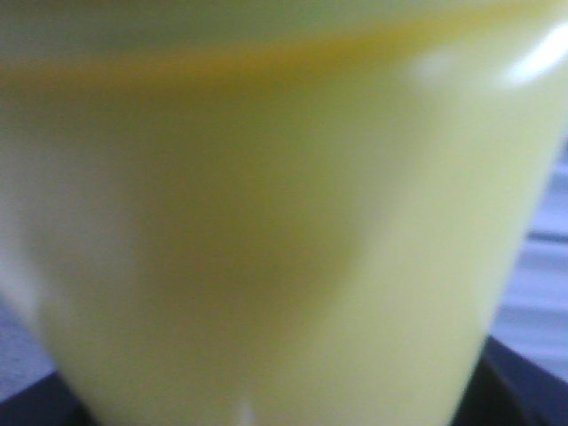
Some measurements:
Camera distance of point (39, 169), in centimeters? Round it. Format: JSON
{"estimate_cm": 12}
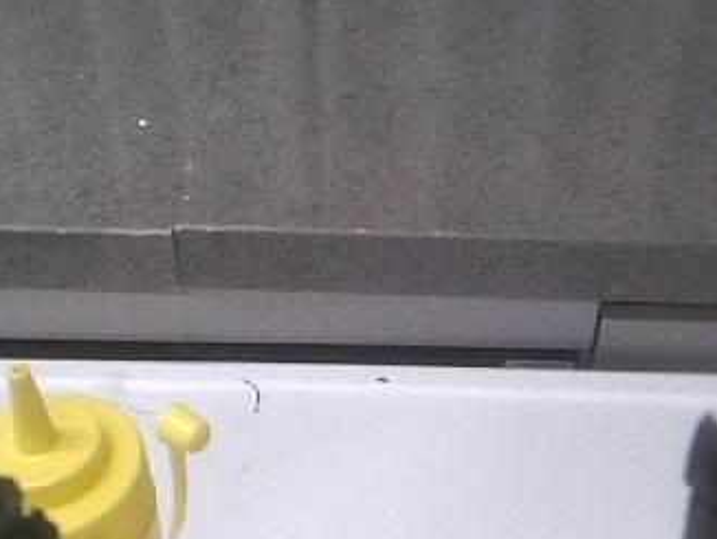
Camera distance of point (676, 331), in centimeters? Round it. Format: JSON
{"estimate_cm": 59}
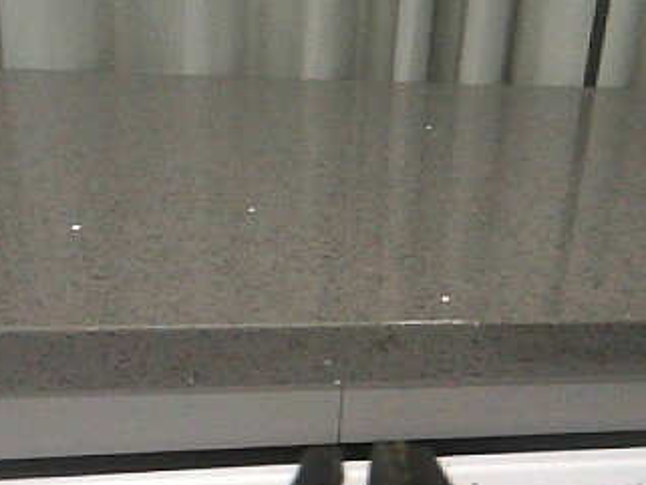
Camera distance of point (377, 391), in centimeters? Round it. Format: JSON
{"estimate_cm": 59}
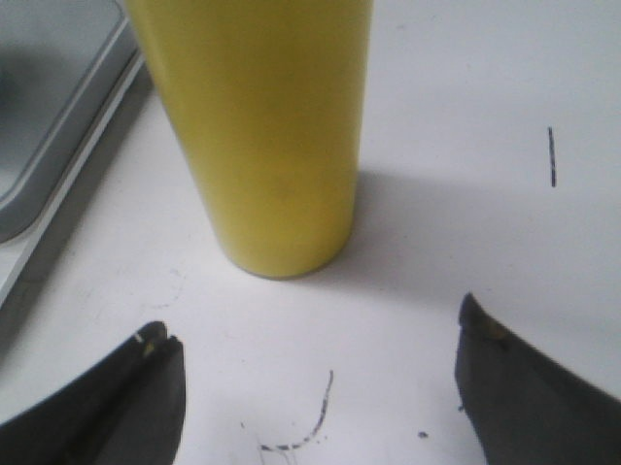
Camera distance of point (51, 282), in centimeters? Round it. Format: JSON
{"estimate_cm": 20}
